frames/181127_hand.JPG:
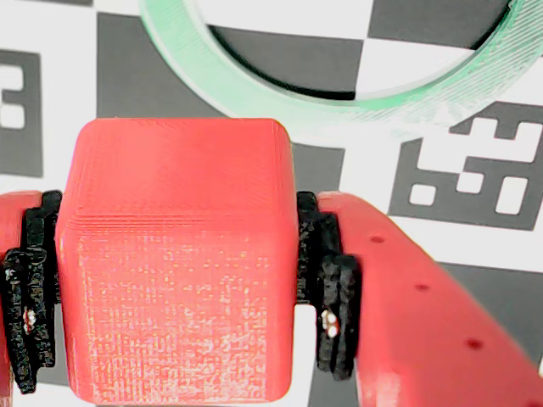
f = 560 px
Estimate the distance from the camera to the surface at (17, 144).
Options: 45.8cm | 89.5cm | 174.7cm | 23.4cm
23.4cm

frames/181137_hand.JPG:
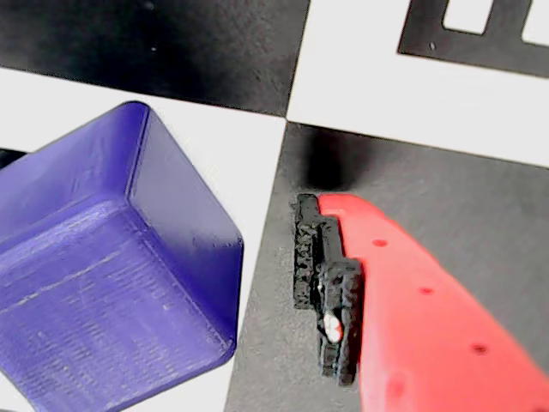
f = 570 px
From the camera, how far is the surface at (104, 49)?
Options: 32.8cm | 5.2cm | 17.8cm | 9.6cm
9.6cm

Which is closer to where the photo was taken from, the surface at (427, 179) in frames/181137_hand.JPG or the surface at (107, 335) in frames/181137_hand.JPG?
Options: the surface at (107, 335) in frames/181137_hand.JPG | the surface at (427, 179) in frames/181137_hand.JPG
the surface at (107, 335) in frames/181137_hand.JPG

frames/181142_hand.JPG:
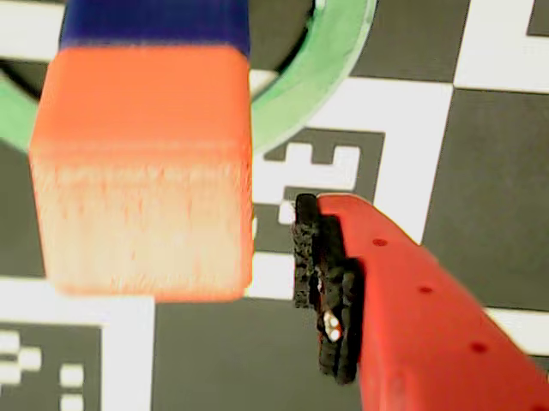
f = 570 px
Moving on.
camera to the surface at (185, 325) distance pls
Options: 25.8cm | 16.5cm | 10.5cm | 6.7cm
10.5cm

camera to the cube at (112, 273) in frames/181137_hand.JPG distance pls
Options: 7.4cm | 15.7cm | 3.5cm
7.4cm

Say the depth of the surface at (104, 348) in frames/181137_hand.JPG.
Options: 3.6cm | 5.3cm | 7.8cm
7.8cm

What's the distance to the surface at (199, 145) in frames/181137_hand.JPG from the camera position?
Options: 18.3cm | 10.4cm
10.4cm

